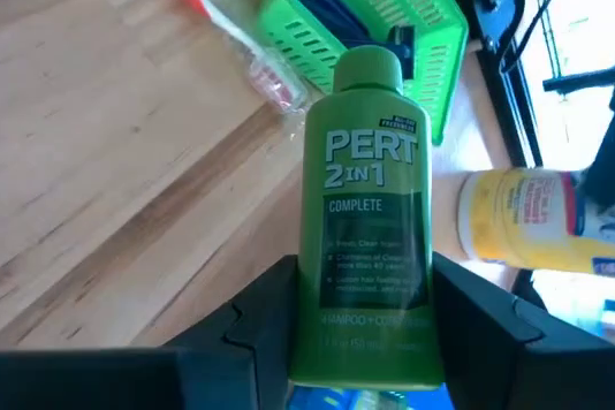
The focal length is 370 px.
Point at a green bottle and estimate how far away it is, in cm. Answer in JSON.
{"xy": [365, 214], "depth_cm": 8.8}
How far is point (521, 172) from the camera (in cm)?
37.3
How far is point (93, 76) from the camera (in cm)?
16.3
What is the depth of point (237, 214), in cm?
21.3
